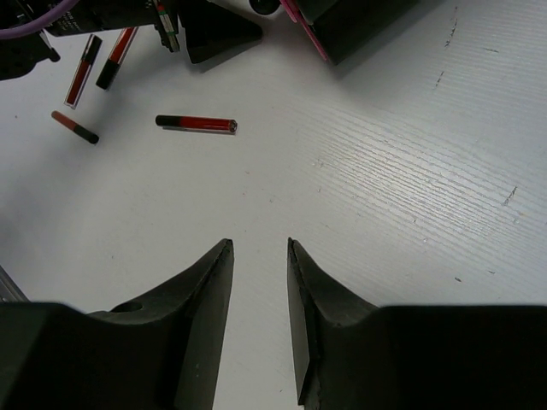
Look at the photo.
Operator: depth of the surface at (139, 81) relative to the surface at (295, 250), how much more
A) 492 millimetres B) 287 millimetres
Robot: B)
Operator: Could you tell me how far apart the surface at (355, 190) and the surface at (4, 167) really are?
A) 569 millimetres B) 948 millimetres
Robot: A)
Operator: Checking: how far is the surface at (290, 366) from my camera right now?
A) 148 millimetres B) 287 millimetres
Robot: B)
Operator: As seen in the photo, which lies farther from the camera: the surface at (4, 167) or the surface at (355, 190)?
A) the surface at (355, 190) B) the surface at (4, 167)
Robot: B)
